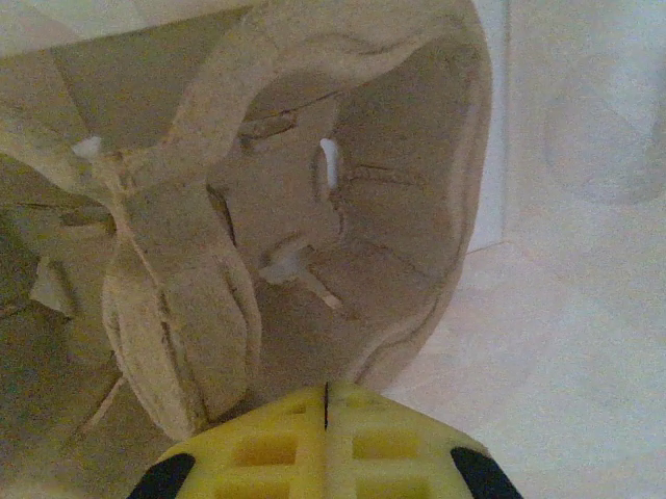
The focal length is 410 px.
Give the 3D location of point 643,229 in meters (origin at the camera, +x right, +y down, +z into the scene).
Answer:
(0.159, -0.011, 0.204)

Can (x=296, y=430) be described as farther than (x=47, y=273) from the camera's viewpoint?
No

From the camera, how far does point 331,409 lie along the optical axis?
76 mm

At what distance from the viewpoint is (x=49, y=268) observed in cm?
13.5

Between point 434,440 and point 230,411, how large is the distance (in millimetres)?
45

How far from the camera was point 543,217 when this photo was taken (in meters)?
0.182

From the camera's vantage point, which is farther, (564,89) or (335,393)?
(564,89)

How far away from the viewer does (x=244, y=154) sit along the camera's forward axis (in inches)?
5.46

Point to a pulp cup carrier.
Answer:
[312, 208]

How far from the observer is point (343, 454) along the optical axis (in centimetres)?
6.1

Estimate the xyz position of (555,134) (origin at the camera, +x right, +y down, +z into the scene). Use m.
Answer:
(0.091, -0.047, 0.163)

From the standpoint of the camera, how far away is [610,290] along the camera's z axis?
0.219 metres

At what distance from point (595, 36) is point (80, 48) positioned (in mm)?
170

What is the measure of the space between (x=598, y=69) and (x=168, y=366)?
0.588ft

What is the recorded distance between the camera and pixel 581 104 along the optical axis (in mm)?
160

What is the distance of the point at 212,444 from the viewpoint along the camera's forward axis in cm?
6.5

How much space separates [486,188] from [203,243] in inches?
5.05
